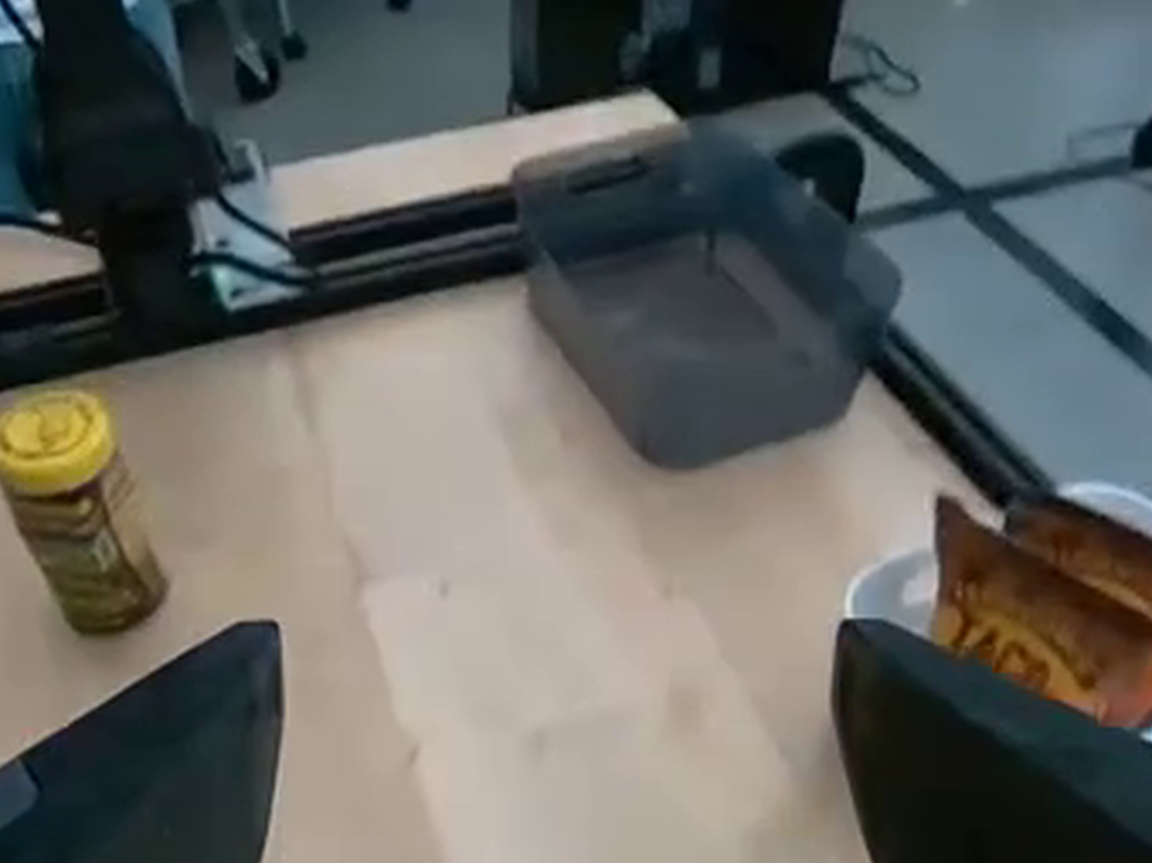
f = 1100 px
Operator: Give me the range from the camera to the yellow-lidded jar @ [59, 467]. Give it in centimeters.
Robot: 42.8 centimeters.
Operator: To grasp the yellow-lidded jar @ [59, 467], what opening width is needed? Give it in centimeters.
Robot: 4.8 centimeters.
